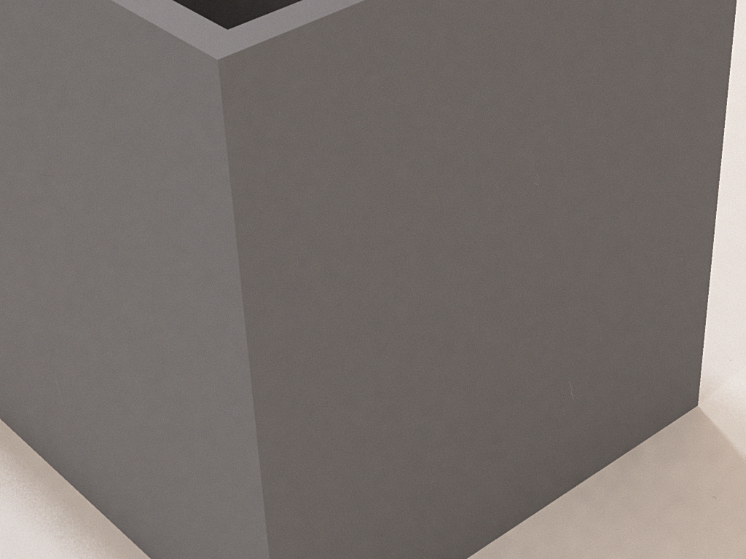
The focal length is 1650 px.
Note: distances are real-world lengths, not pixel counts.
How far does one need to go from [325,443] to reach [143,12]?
141 millimetres

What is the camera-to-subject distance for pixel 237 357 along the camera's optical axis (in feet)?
1.49

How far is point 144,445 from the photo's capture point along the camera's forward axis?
1.741 ft

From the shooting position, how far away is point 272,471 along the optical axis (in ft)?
1.55

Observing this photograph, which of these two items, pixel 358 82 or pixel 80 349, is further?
pixel 80 349

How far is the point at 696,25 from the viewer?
51.9 centimetres

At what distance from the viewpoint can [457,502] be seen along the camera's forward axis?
544 millimetres

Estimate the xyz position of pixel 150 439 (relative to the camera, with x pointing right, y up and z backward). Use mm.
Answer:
(-71, -51, -525)

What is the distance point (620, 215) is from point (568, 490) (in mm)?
110

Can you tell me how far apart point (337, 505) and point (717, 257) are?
26.9cm

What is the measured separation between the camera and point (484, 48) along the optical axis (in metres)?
0.46

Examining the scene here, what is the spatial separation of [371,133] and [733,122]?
39.9cm

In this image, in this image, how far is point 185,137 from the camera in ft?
1.39

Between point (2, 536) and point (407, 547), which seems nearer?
point (407, 547)

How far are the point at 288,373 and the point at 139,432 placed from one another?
89 mm

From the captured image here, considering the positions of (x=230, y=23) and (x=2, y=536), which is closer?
(x=2, y=536)

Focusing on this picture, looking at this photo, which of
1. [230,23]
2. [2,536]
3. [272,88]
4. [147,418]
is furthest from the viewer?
[230,23]

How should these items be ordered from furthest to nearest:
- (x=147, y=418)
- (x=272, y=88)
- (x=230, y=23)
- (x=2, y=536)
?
(x=230, y=23) > (x=2, y=536) > (x=147, y=418) > (x=272, y=88)

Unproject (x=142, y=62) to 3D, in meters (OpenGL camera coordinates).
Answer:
(-0.060, 0.056, -0.425)

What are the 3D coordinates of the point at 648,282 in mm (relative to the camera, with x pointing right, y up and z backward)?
(95, -1, -564)

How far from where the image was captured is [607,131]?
51.2 centimetres

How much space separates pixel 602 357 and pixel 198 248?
178 millimetres

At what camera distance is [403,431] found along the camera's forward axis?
1.665 feet
